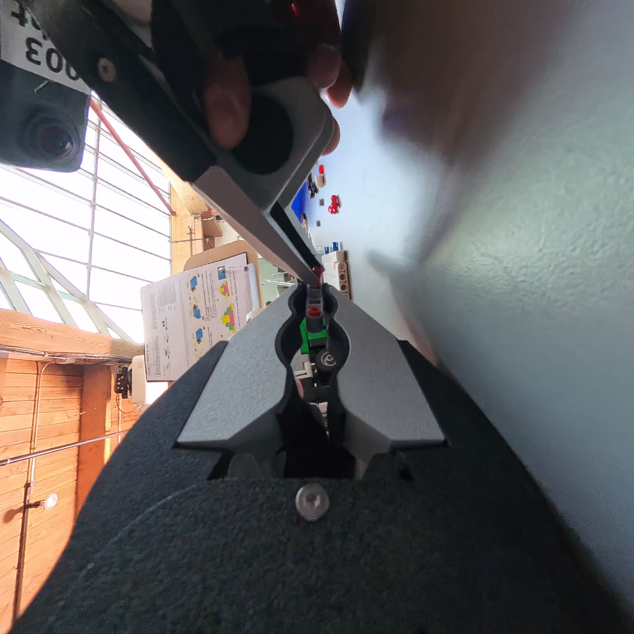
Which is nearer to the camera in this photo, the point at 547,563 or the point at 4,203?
the point at 547,563

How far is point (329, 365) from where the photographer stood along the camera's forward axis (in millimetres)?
256

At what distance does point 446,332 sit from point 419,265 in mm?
25

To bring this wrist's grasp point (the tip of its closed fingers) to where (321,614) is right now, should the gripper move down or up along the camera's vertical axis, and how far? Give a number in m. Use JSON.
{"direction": "down", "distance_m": 0.057}

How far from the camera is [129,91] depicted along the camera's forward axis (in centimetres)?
8.6

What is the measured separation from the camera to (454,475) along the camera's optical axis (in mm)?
58

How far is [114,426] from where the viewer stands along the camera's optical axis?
11.533 ft

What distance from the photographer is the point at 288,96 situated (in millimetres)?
98

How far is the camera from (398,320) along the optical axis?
0.12 meters

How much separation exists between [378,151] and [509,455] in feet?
0.38

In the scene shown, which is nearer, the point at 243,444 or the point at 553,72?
the point at 553,72

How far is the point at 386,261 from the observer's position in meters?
0.12

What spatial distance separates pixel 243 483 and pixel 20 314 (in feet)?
10.15

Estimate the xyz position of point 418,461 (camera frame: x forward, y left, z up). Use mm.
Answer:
(60, -23, -33)

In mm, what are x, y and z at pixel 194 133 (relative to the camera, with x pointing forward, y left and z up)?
(94, 44, 65)

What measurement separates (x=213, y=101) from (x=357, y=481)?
0.12 m

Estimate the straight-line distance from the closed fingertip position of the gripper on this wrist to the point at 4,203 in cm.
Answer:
742.2

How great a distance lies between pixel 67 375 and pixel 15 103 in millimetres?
4111

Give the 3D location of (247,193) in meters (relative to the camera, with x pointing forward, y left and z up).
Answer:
(0.109, 0.029, 0.051)

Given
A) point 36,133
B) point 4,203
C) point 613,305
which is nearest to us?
point 613,305

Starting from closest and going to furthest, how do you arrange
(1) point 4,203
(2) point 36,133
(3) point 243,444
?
(3) point 243,444, (2) point 36,133, (1) point 4,203

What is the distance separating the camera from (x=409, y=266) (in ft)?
0.33

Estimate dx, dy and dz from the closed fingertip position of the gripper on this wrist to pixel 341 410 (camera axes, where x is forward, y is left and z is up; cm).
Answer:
(-8.1, -0.7, -3.9)

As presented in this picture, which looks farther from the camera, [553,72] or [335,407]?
[335,407]

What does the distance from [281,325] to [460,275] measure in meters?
0.06

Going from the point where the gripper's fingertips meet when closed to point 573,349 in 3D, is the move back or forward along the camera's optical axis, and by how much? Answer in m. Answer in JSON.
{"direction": "back", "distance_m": 0.108}

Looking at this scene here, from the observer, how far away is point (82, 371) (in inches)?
129.22
